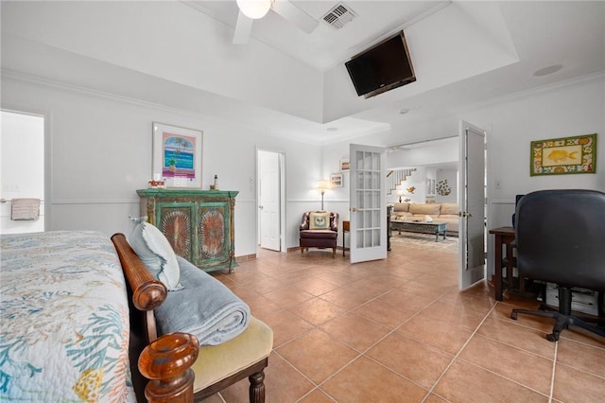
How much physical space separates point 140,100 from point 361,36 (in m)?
2.93

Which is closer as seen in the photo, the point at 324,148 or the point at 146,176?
the point at 146,176

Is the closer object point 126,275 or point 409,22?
point 126,275

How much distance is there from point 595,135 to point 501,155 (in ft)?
2.64

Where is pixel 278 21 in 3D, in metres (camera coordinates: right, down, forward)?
(-0.27, -2.02, 2.81)

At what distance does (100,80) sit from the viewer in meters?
2.73

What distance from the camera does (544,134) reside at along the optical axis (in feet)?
9.77

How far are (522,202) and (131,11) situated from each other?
3.83 metres

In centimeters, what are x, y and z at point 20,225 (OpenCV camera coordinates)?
(-433, 37, 384)

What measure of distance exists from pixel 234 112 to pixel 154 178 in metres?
1.45

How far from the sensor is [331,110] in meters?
3.97

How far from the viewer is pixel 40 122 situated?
448 cm

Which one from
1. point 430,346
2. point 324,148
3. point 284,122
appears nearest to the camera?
point 430,346

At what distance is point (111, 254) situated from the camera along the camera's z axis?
117 cm

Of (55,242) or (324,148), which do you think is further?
(324,148)

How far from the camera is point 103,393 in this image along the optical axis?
1.68ft

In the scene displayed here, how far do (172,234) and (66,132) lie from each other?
64.1 inches

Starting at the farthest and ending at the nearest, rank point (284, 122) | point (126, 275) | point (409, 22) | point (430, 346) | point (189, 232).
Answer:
point (284, 122), point (189, 232), point (409, 22), point (430, 346), point (126, 275)

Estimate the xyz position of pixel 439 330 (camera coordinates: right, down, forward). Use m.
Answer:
(1.13, 1.07, 2.08)

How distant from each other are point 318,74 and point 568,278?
12.0 ft

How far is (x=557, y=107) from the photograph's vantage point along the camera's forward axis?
2908 millimetres

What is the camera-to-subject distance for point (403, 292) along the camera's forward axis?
2.91 meters

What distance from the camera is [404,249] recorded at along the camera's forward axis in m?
5.54
